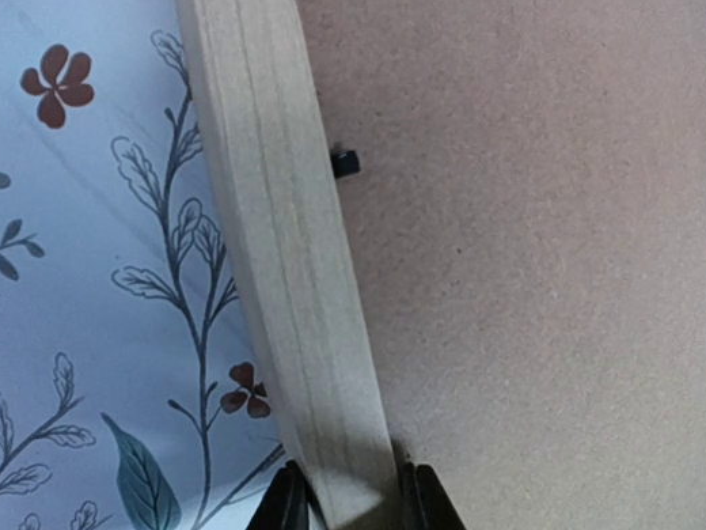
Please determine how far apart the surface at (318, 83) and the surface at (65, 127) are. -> Best guess: 0.05 m.
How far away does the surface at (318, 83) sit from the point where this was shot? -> 0.09 m.
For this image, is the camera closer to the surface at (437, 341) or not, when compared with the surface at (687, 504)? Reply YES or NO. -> YES.
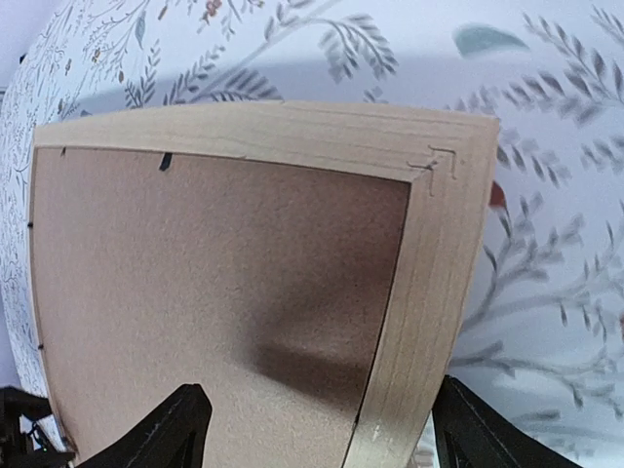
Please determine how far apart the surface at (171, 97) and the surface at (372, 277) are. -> Best guess: 0.13 m.
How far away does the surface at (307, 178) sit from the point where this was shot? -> 0.10 m.
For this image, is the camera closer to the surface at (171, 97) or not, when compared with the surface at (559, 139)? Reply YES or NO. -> NO.
